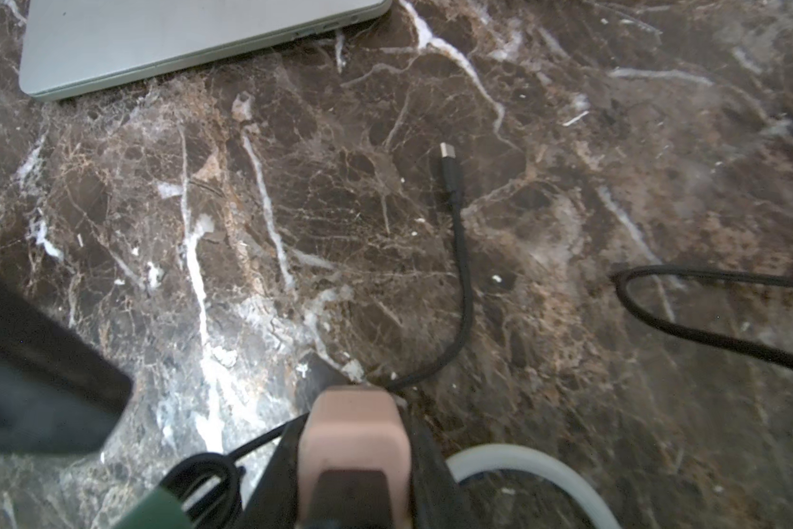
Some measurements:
[request] To get the silver laptop straight ahead of the gripper, up or down in its camera view? Tell me briefly.
[reply] Looks like up.
[request] The silver laptop — how far ahead of the fingertips along the approach axis? Tell me briefly.
[reply] 14.9 cm ahead.
[request] right of the claw: the silver laptop? Write 1 for yes and 0 for no.
[reply] 0
